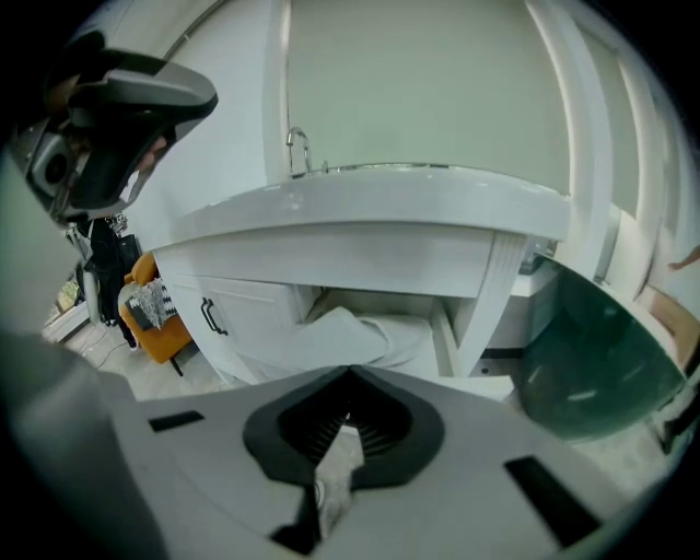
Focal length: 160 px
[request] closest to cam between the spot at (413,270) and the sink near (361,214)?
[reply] the sink near (361,214)
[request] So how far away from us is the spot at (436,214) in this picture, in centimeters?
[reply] 13.5 cm
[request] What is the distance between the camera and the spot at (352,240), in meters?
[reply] 0.191 m
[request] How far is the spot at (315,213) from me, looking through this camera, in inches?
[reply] 6.6 in
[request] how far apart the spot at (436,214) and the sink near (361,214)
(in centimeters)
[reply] 7.2 cm
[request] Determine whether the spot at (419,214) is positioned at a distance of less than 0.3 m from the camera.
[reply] yes
